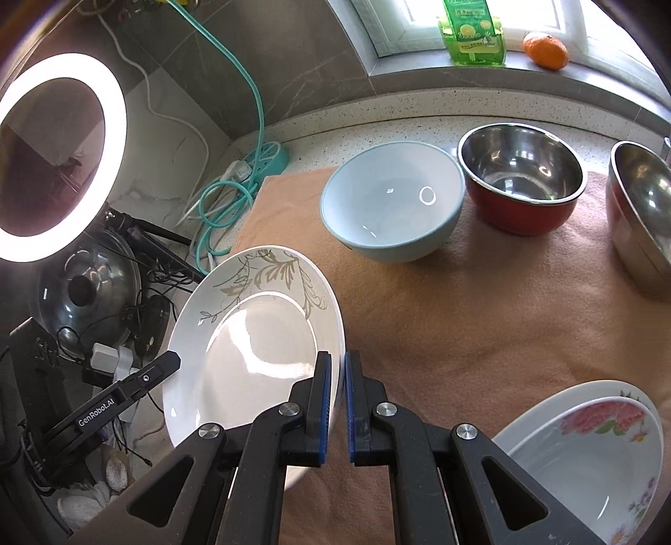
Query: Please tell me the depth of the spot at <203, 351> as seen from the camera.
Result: Its depth is about 7.9 inches.
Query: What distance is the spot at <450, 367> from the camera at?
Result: 6.4 inches or so.
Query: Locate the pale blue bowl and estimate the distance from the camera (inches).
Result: <393, 201>, 8.0 inches
